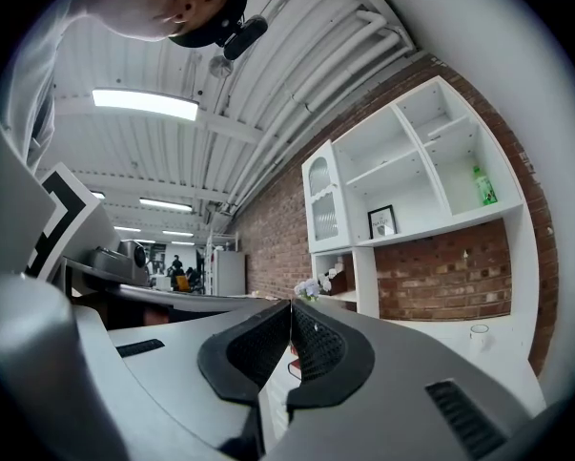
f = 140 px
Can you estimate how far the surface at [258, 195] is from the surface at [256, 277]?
My estimate is 1.45 m.
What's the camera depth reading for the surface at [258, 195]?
Somewhere near 2.58 m.
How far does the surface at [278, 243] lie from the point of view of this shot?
1.79 m, roughly.
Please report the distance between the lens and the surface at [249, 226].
It's 2.81 m away.
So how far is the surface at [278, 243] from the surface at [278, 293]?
Roughly 0.61 m.
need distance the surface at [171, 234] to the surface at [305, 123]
Just about 5.03 m.
